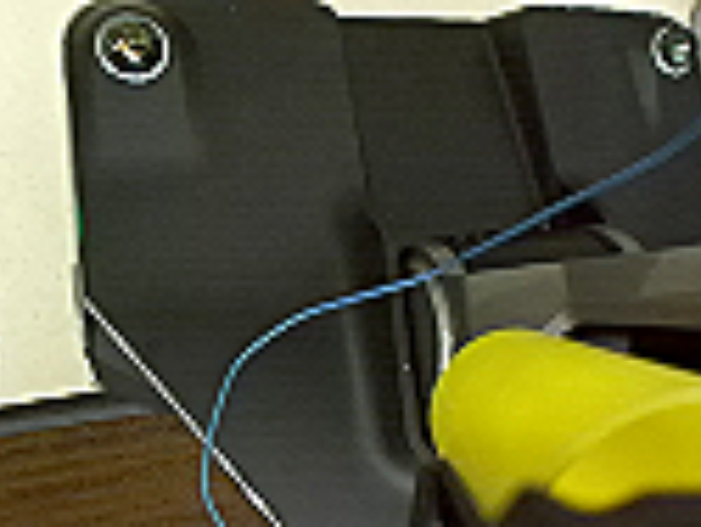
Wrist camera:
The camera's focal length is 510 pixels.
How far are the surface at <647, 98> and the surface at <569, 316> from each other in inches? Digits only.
15.6

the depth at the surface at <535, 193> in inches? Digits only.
19.6

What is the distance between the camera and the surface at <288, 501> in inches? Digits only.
14.1

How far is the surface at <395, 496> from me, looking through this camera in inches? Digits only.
14.6

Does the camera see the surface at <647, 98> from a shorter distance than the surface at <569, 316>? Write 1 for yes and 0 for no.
0

